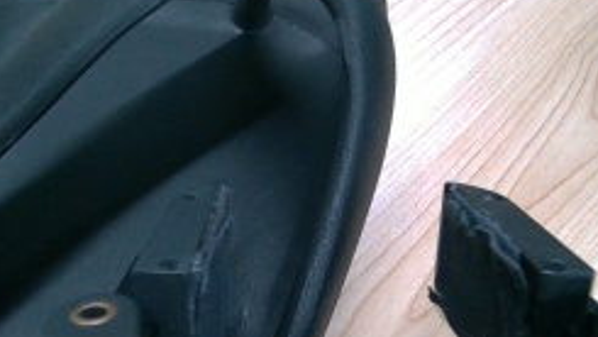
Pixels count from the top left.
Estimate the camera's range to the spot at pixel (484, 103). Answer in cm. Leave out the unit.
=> 18.7
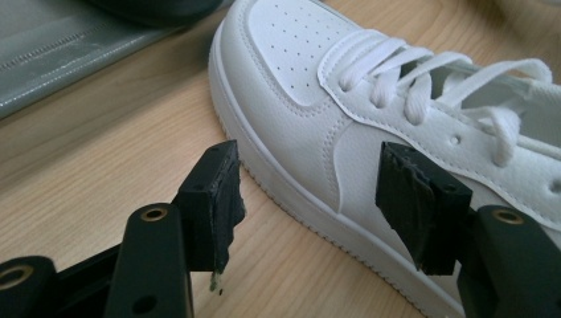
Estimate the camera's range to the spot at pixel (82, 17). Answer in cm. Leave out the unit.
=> 18.6
